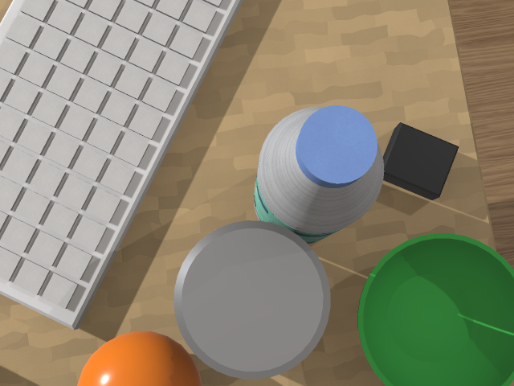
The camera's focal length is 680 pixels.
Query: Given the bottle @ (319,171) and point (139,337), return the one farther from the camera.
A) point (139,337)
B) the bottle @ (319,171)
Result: A)
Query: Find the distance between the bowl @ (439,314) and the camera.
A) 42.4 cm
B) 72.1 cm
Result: A)
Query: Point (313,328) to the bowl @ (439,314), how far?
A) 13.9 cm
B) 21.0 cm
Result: A)
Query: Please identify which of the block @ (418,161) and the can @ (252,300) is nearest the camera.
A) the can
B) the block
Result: A)
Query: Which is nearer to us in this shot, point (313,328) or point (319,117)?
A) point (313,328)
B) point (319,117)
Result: B)
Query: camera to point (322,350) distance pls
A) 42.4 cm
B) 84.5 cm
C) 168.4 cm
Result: A)
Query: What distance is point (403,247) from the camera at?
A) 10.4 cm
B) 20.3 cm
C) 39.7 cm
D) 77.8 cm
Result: C)
